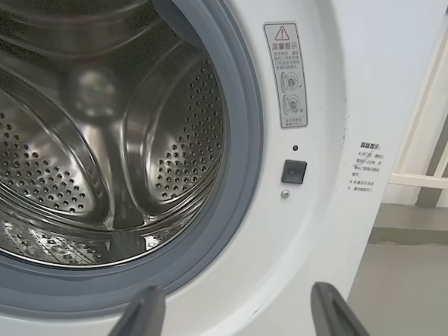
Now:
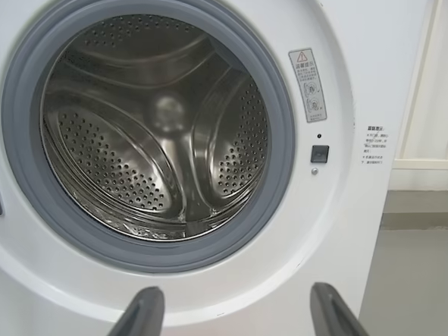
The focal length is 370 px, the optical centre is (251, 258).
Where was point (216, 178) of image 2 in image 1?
[153, 179]
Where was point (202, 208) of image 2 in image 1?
[135, 213]
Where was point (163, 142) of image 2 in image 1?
[85, 128]
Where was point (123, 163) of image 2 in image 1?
[32, 150]
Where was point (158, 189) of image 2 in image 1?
[78, 186]
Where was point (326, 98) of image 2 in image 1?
[309, 97]
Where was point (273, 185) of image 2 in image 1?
[228, 208]
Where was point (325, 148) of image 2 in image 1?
[302, 165]
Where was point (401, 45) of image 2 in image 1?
[416, 36]
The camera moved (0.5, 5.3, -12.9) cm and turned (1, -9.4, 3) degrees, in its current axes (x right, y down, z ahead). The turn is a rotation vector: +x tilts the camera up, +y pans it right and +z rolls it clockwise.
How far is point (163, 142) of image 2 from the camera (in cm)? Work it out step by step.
Same point in image 1: (85, 128)
Lens distortion: small
With the camera's turn undone = (85, 128) rotated by (-1, 9.4, -3) degrees = (148, 149)
Disparity in x = 148 - 163 = -15 px
Pixels from centre = 148 - 251 = -103 px
Depth = (focal length · move right - pixels from centre · move ahead) / disparity = (370 · 0.5 - (-103) · (-12.9)) / (-15) = (185 - 1328.7) / (-15) = -1143.7 / (-15) = 76.2 cm
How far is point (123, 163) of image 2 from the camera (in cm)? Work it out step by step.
Same point in image 1: (32, 150)
Lens distortion: too large to triangulate
Depth by eye ≈ 78.0 cm
